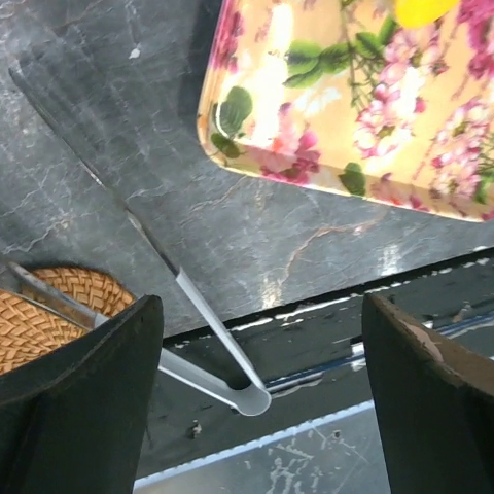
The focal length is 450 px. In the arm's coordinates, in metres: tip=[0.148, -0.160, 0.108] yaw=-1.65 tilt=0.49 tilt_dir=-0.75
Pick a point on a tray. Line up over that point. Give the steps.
Tray: at (357, 107)
Going straight down, the gripper lands at: (200, 196)
Offset right in the picture ≈ 0.085 m
Offset up in the picture ≈ 0.041 m
Picture right, in the arm's axes = (cos(yaw), sin(yaw)) = (cos(-1.65), sin(-1.65)) = (-0.079, -0.997)
Picture up, in the arm's axes = (-sin(yaw), cos(yaw)) = (0.997, -0.079)
Move = offset right × picture right + offset up × picture up = 0.085 × (-0.079, -0.997) + 0.041 × (0.997, -0.079) = (0.034, -0.088) m
Goal = tip + move = (0.148, -0.160) + (0.034, -0.088) = (0.182, -0.248) m
Distance to move = √(0.034² + (-0.088)²) = 0.094 m
Lined up before the move (within 0.02 m)? 0.094 ≥ 0.02, so no
